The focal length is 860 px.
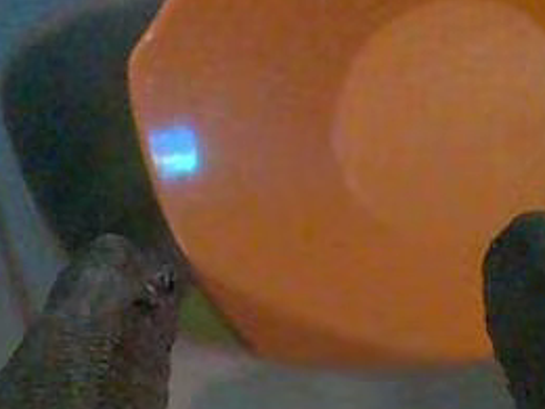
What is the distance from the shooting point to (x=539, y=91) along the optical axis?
26.9cm

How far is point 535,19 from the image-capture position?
271 millimetres

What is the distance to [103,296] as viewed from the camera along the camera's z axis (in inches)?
3.40

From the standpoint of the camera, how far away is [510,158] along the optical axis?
0.27 metres

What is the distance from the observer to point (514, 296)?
93mm

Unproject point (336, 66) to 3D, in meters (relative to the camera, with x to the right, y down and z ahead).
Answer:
(0.024, -0.050, 0.308)

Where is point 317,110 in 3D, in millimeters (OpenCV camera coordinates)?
(17, -34, 305)

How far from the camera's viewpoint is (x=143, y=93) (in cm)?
29.5

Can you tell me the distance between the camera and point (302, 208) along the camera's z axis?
0.29 metres

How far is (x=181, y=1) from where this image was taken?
30.0cm

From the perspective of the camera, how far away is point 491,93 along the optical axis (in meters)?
0.28

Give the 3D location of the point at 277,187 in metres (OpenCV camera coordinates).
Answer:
(0.002, -0.005, 0.290)
